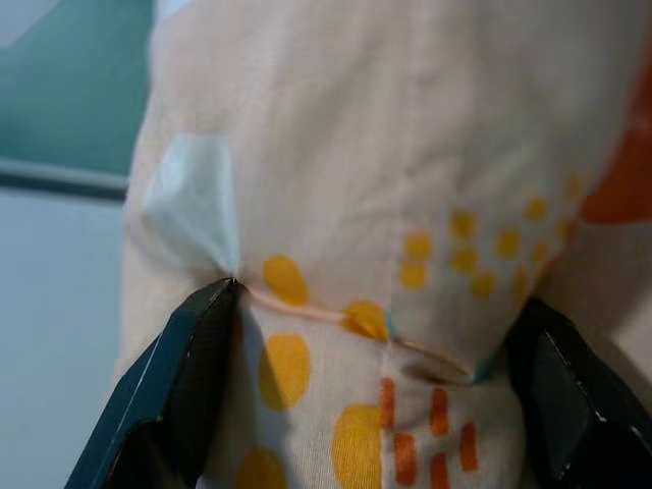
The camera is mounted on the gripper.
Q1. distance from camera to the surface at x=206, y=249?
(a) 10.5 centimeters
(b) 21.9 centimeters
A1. a

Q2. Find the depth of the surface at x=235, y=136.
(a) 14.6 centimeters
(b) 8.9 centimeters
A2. b

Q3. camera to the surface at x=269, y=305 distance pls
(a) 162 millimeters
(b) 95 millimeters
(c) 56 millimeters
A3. b

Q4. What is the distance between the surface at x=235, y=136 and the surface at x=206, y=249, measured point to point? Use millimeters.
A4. 31 millimeters.

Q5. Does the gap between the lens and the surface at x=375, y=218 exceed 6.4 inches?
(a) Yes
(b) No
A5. b

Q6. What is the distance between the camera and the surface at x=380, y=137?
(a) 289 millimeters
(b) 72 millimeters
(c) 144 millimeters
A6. b

